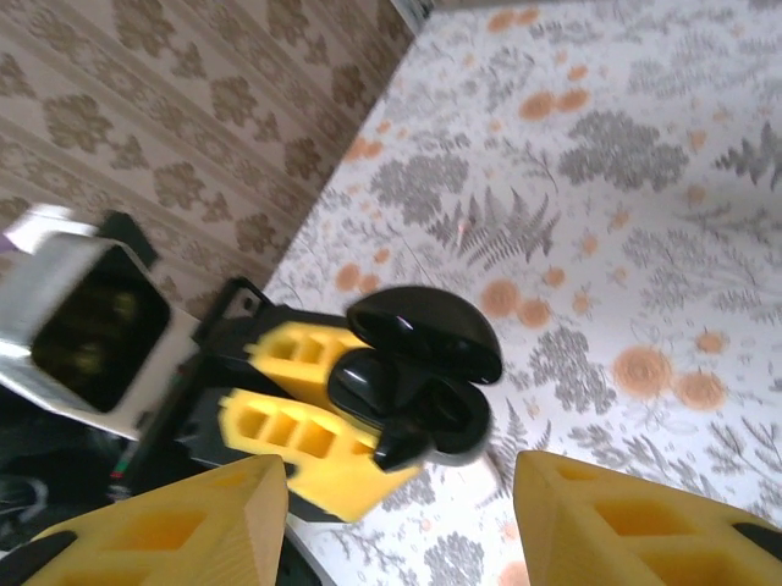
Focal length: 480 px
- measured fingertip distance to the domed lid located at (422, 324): 1.6 inches
